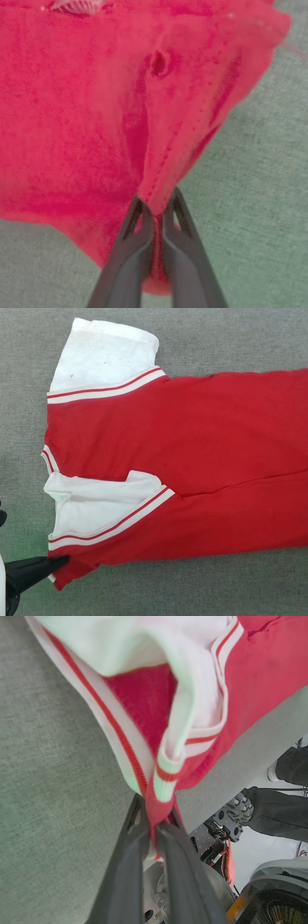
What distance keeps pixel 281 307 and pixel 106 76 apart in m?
0.12

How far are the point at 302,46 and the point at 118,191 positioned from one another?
93mm

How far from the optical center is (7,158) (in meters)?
0.12

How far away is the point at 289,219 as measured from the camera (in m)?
0.12

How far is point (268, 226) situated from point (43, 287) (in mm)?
111

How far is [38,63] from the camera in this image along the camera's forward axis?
111 millimetres

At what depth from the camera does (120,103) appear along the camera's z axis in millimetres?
108

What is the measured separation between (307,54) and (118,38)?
0.07 meters

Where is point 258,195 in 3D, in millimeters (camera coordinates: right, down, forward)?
(44, 17, 120)

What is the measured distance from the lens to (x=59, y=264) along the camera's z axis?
0.14 meters

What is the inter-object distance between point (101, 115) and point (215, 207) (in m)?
0.06

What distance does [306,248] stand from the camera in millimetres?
121

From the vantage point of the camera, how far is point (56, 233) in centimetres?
13.4

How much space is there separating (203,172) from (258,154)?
0.02m

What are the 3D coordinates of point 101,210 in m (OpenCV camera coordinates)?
(-0.022, 0.023, 0.117)

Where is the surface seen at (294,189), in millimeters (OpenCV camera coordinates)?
(58, 14, 118)

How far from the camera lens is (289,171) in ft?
0.38

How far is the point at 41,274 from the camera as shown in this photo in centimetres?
14.0
